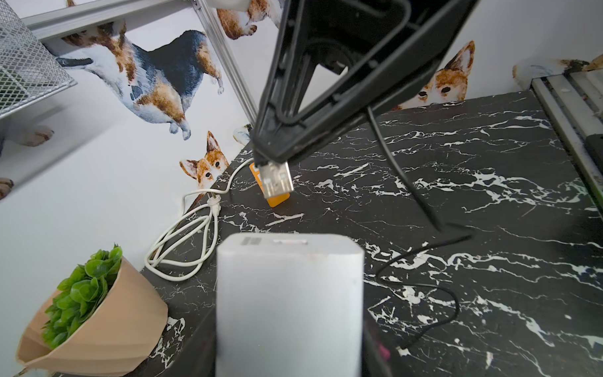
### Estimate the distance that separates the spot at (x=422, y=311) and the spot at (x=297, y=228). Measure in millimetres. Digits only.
213

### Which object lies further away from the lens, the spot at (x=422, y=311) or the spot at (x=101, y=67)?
spot at (x=101, y=67)

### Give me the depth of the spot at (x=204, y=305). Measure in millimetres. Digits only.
356

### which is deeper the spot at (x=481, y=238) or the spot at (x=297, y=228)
spot at (x=297, y=228)

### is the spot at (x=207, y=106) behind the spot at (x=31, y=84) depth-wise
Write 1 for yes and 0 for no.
1

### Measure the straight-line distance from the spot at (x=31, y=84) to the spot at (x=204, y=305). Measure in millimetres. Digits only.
379

